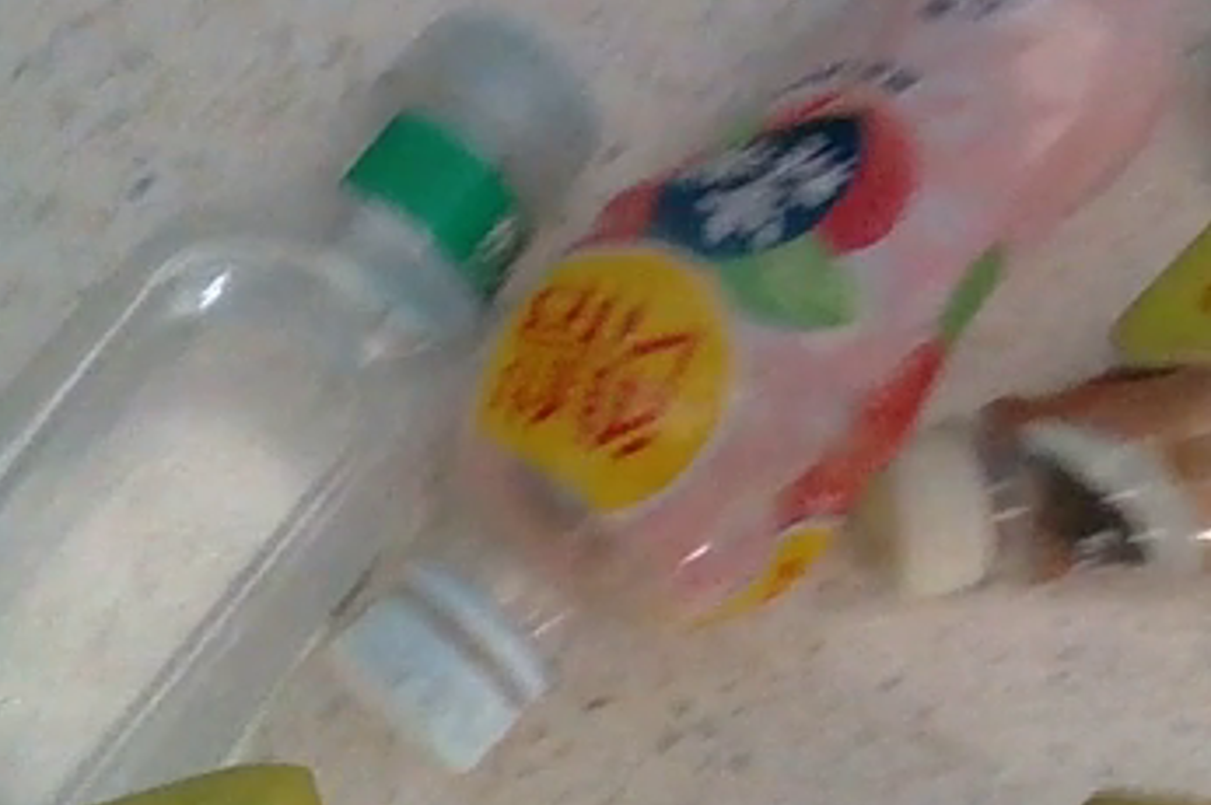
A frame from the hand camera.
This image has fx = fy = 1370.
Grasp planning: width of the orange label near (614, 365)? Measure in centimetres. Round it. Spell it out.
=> Four centimetres.
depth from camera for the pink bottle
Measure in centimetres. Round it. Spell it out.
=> Twenty-one centimetres.
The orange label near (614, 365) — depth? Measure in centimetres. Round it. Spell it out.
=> Twenty-one centimetres.
